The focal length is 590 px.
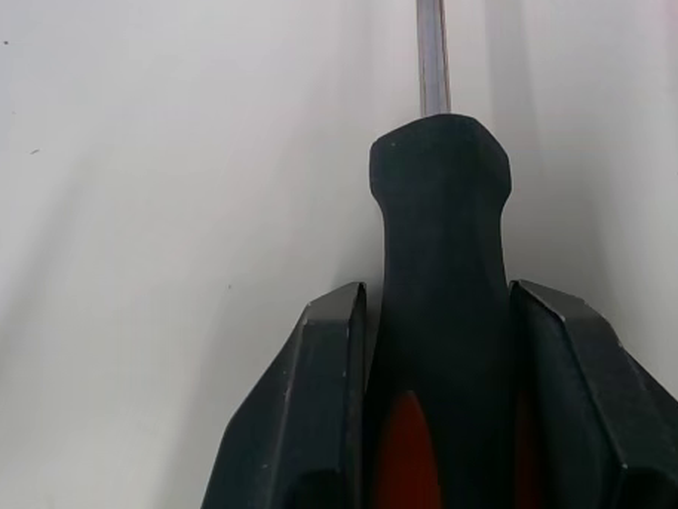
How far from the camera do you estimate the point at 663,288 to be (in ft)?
0.322

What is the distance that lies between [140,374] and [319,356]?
0.138 ft

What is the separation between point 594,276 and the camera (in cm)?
9.9

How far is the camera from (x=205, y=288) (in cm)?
10.5

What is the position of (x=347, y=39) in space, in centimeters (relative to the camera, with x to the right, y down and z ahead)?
(0.2, -4.6, 12.7)

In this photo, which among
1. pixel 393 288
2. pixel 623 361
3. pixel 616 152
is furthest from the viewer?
pixel 616 152

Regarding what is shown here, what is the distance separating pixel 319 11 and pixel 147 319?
2.98 inches

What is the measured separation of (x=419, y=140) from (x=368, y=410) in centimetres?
4.4

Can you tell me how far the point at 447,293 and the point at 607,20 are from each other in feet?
0.275

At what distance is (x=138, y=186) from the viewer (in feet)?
0.377

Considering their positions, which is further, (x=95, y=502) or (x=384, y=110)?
(x=384, y=110)

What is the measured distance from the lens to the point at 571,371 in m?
0.065

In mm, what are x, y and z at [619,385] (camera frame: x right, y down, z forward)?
(31, 15, 62)

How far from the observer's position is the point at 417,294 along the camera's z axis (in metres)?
0.084

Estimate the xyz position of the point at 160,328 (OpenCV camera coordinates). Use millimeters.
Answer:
(-30, 13, 103)

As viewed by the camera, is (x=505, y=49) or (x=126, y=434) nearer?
(x=126, y=434)

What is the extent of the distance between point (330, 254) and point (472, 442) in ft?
0.148

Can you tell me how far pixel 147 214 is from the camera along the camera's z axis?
112mm

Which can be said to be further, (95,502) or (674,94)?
(674,94)

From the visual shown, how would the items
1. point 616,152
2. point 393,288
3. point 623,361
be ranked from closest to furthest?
point 623,361 < point 393,288 < point 616,152

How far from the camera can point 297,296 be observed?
4.04 inches

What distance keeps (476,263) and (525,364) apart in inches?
0.62

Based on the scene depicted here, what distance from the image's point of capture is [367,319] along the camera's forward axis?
0.100 metres
